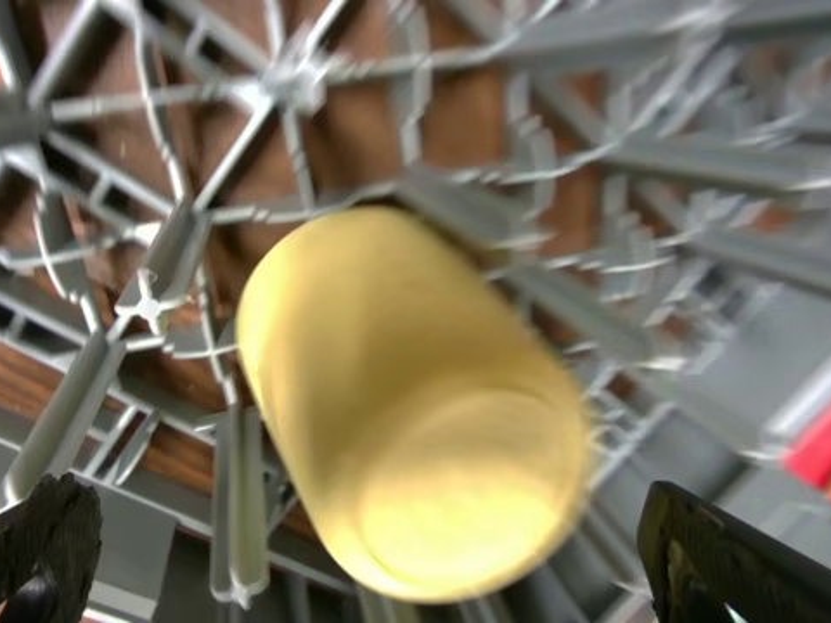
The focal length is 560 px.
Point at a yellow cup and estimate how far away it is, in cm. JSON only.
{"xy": [421, 404], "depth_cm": 10.2}
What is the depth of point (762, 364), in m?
0.218
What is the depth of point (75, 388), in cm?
15.2
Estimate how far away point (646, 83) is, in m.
0.190
